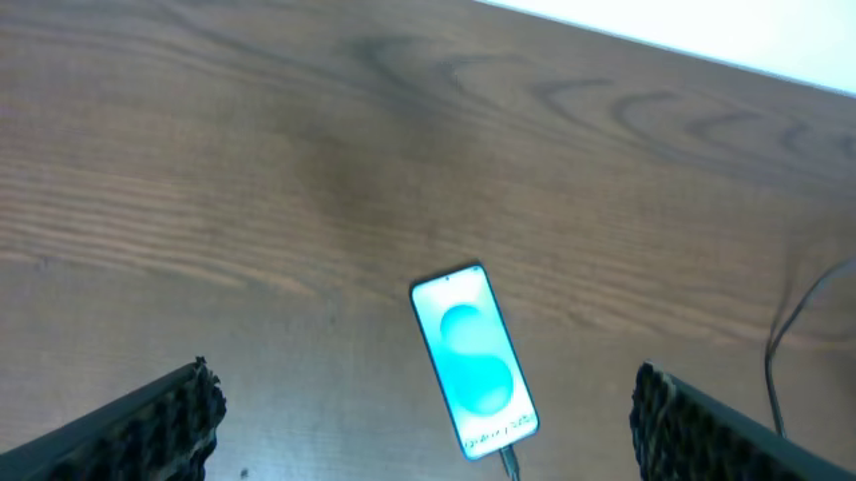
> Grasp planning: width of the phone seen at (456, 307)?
7.5 cm
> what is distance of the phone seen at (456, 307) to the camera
39.6 cm
